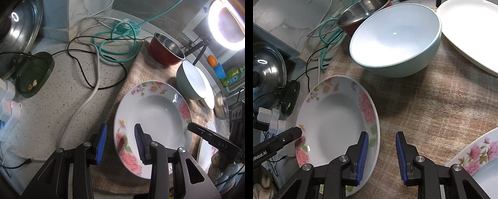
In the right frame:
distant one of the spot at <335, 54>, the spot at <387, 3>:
the spot at <335, 54>
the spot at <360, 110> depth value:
15.3 cm
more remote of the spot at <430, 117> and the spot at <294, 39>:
the spot at <294, 39>
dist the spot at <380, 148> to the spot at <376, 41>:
14.2 cm
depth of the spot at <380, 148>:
14.7 cm
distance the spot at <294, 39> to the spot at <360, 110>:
38.1 cm
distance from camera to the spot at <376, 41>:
16.0 cm
